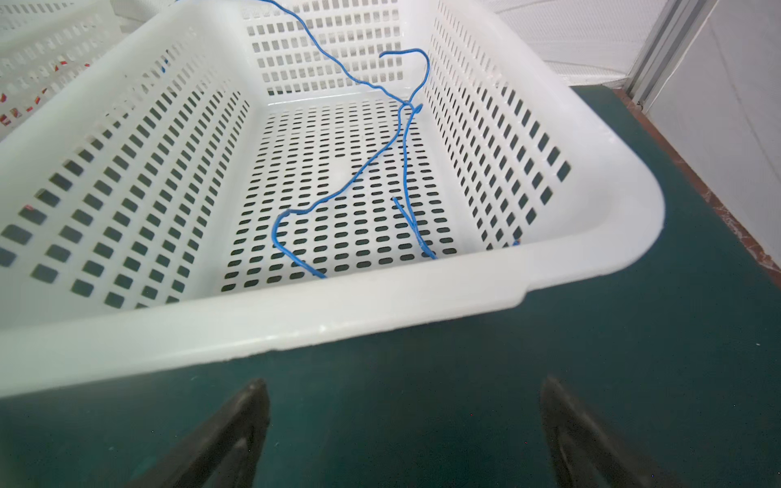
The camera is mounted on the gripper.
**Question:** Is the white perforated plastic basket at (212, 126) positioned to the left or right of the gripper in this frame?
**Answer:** left

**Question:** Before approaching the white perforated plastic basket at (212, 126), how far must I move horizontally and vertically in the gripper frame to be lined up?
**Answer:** left 16.8 cm and up 5.9 cm

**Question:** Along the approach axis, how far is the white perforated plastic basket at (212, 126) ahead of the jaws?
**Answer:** 20.1 cm

